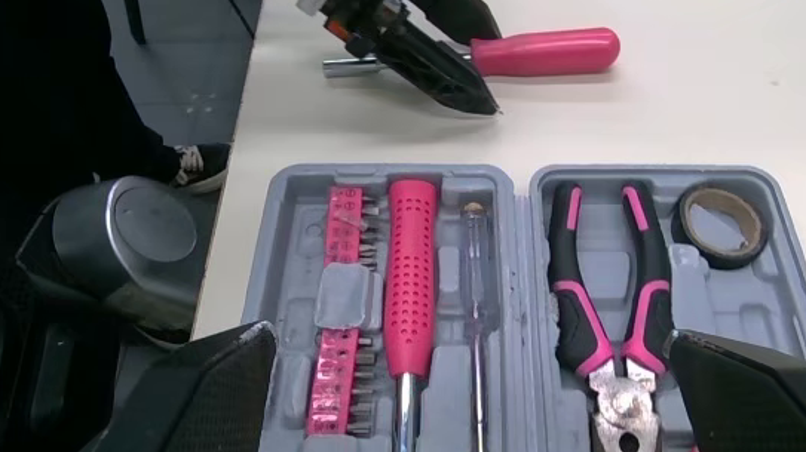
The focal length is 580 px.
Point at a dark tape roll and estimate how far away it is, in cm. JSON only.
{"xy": [708, 194], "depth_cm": 27.4}
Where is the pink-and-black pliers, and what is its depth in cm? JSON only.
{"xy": [627, 424], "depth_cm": 21.9}
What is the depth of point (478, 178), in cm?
27.6
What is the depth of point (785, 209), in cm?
26.0
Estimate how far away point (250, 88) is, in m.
0.343
